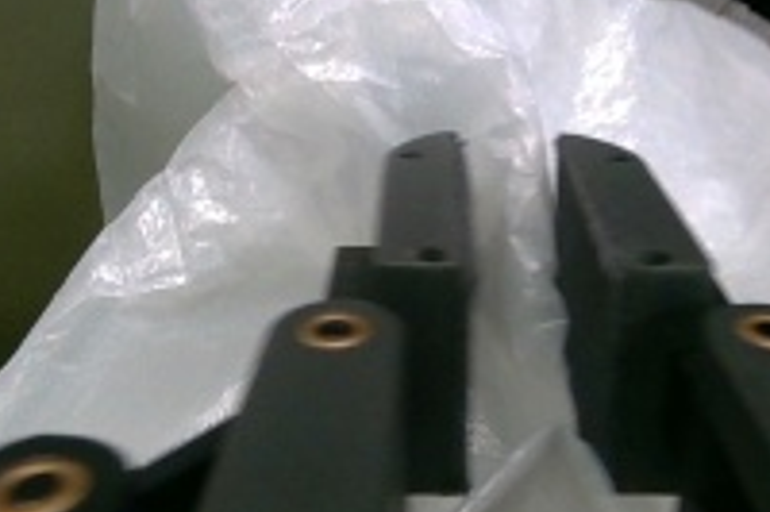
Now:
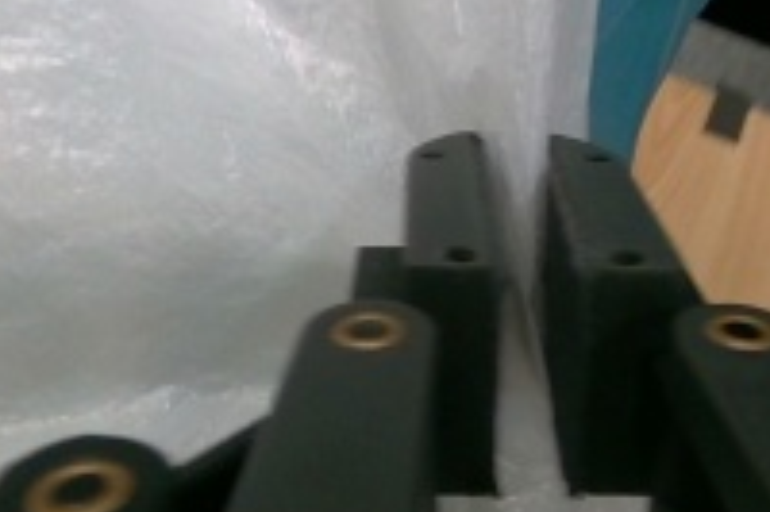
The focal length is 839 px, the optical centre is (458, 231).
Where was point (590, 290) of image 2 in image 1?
on the gripper
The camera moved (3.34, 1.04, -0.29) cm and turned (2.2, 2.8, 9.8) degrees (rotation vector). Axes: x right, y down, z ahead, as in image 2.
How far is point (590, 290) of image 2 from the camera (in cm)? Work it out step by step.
Match in image 1: it moves with the camera, so can't triangulate
Depth ≈ 7.4 cm
